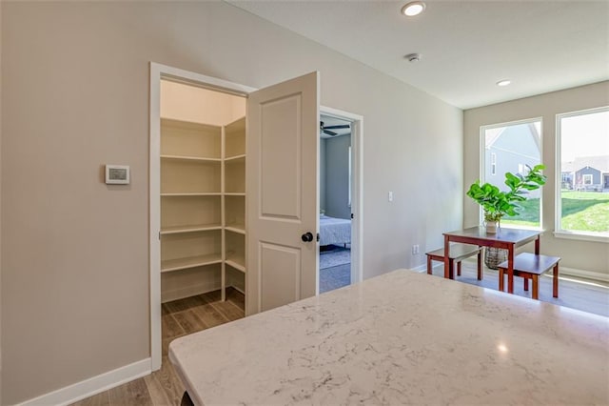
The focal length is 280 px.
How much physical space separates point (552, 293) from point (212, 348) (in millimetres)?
4171

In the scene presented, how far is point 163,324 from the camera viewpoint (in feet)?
8.53

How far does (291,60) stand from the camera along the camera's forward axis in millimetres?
2580

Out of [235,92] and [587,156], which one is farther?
[587,156]

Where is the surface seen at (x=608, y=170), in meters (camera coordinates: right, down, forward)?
(3.99, -0.43, 3.72)

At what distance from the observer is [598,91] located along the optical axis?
376 cm

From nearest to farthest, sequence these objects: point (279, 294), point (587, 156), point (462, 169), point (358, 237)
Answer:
1. point (279, 294)
2. point (358, 237)
3. point (587, 156)
4. point (462, 169)

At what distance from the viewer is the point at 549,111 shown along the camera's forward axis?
4.15 m

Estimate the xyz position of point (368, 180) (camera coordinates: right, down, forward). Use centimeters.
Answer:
(75, -26, 332)

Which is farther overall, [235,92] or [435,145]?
[435,145]

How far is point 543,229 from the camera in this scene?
4211 millimetres

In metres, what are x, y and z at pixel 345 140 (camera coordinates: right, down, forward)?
(1.03, -1.55, 7.04)

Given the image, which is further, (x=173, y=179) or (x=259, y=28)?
(x=173, y=179)

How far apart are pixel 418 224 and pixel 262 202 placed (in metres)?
2.68

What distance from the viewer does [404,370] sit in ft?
1.97

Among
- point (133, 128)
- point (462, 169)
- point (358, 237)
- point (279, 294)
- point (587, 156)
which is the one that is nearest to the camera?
point (133, 128)

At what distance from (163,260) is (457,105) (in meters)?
4.99

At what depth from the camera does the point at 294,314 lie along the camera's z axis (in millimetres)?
879

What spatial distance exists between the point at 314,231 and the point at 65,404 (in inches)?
69.0

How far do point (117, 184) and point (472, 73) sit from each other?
3958 mm

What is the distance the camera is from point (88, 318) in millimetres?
1703

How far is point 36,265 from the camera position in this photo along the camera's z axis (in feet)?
5.08

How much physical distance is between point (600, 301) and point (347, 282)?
9.05 feet
